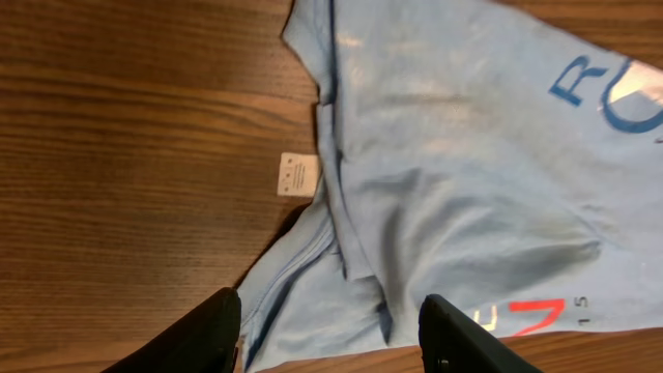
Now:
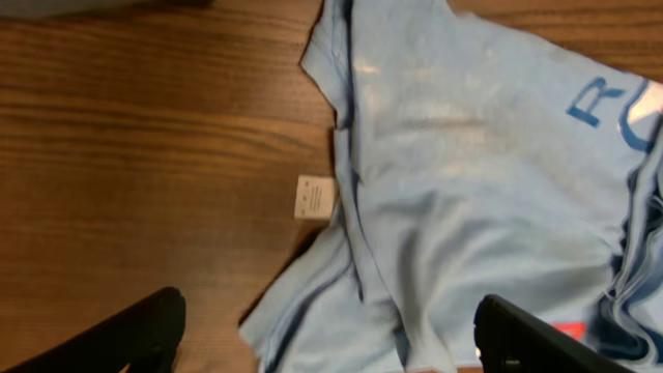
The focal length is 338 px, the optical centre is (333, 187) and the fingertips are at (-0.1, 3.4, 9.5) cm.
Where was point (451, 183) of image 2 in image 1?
[434, 160]
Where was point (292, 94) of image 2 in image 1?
[274, 68]
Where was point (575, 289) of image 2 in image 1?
[555, 266]
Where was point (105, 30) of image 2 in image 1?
out of view
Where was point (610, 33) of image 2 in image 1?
[594, 11]
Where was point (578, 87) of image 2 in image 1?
[562, 65]
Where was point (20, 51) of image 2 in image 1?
out of view
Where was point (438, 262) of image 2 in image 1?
[421, 240]
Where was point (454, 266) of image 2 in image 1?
[436, 244]
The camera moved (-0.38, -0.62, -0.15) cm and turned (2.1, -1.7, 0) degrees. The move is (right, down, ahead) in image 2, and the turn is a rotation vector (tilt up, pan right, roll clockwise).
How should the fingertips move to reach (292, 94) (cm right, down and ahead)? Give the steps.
Match in image 1: (274, 68)
Lens distortion: small
Corrected for the turn = (274, 68) rotated by (-2.1, 1.7, 0) degrees = (285, 82)
Parallax in y = 82 - 94 = -12 px
Pixels from centre = 82 - 187 = -105 px
Depth = (focal length * move down - pixels from centre * move ahead) / parallax = (338 * (-0.62) - (-105) * (-0.15)) / (-12) = (-209.56 - 15.75) / (-12) = -225.31 / (-12) = 18.8 cm
Right of the camera = (x - centre x) * depth / focal length = (292 - 333) * 18.8 / 338 = -2.3 cm
Down from the camera = (y - centre y) * depth / focal length = (94 - 187) * 18.8 / 338 = -5.2 cm
Offset = (right, down, depth) - fingertips = (-2.3, -5.2, 18.8) - (-0.1, 3.4, 9.5) = (-2.2, -8.6, 9.3) cm
Would the fingertips close on that exact spot? no
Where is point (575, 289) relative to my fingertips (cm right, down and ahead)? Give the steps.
Match in image 1: (555, 266)
Lens distortion: small
Corrected for the turn = (555, 266) rotated by (-2.1, 1.7, 0) degrees = (572, 281)
Parallax in y = 281 - 289 = -8 px, too small to triangulate
Depth by eye ~ 23.9 cm
Right of the camera ~ 17.4 cm
Down from the camera ~ 7.3 cm
Offset = (right, down, depth) - fingertips = (17.4, 7.3, 23.9) - (-0.1, 3.4, 9.5) = (17.5, 3.9, 14.4) cm
Would the fingertips close on that exact spot? no
